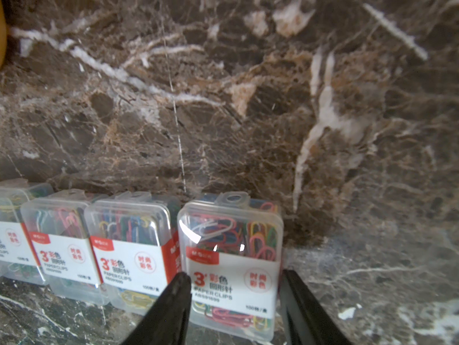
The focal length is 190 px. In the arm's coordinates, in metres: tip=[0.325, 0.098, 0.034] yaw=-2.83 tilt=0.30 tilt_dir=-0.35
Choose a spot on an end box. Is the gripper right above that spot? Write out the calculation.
End box: at (231, 253)
Going straight down, the gripper lands at: (236, 281)
Error right in the image ≈ -0.003 m
Error up in the image ≈ 0.015 m
Image right, in the arm's axes = (cos(yaw), sin(yaw)) = (cos(-2.83), sin(-2.83)) = (-0.952, -0.307)
Image up, in the arm's axes = (-sin(yaw), cos(yaw)) = (0.307, -0.952)
Move = error right × image right + error up × image up = -0.003 × (-0.952, -0.307) + 0.015 × (0.307, -0.952) = (0.007, -0.013) m
New position = tip + move = (0.325, 0.098) + (0.007, -0.013) = (0.332, 0.085) m
Length of the move = √(0.007² + (-0.013)²) = 0.015 m
Lined up (within 0.02 m)? 0.015 < 0.02, so yes
